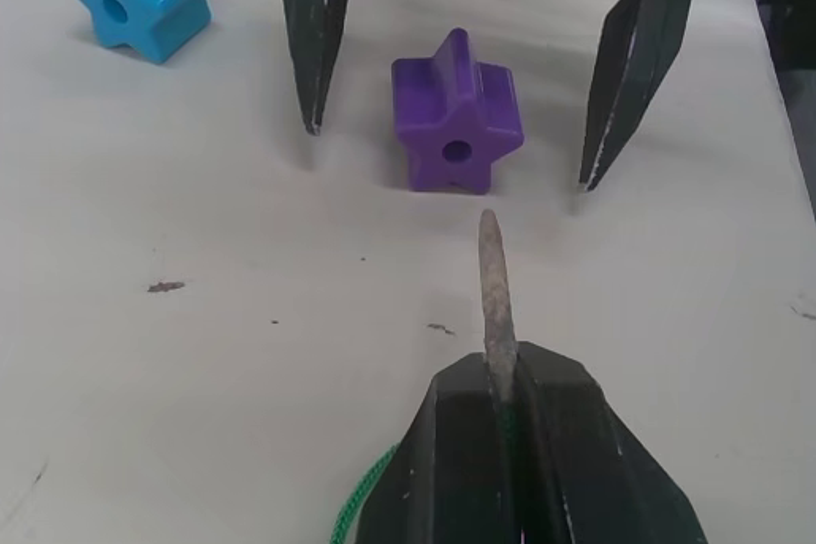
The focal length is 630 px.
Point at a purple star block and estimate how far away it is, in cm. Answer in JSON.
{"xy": [453, 100], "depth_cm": 14.7}
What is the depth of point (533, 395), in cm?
7.8
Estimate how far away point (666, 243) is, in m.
0.167
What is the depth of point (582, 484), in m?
0.065
